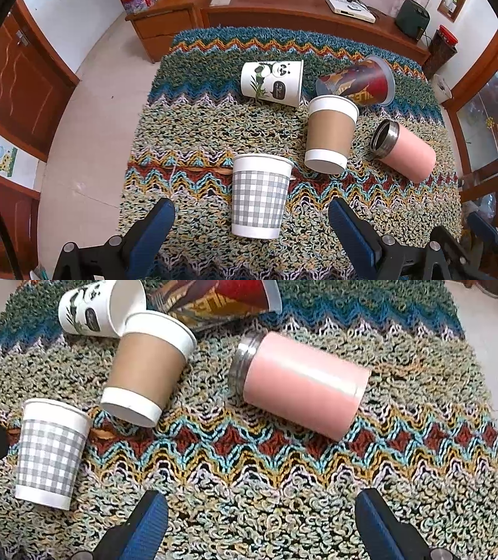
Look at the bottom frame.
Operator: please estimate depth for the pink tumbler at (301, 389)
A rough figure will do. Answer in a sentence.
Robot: The pink tumbler at (301, 389) is at a depth of 0.24 m.
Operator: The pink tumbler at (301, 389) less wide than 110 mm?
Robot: Yes.
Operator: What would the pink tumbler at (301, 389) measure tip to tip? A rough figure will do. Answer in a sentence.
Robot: The true length of the pink tumbler at (301, 389), not its pixel size, is 0.10 m.
